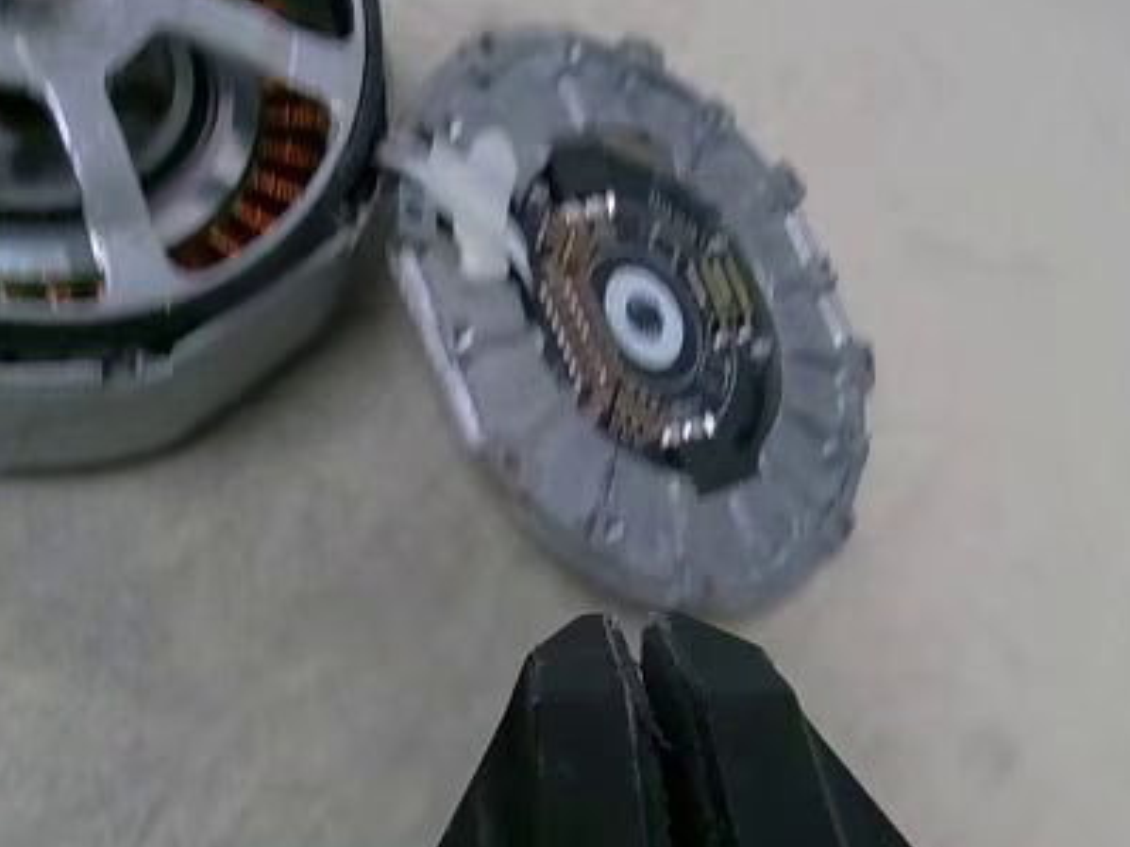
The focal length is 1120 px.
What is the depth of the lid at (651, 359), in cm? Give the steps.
Actual size ≈ 8.9 cm
Edges: (516, 33), (755, 608)
Size in pixels = √((755 - 516)² + (608 - 33)²) = 623 px
Distance = focal length · actual size / size in pixels = 1120 · 8.9 / 623 = 16.0 cm
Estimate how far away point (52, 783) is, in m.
0.12
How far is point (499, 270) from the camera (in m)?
0.14
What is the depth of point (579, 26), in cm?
19.0
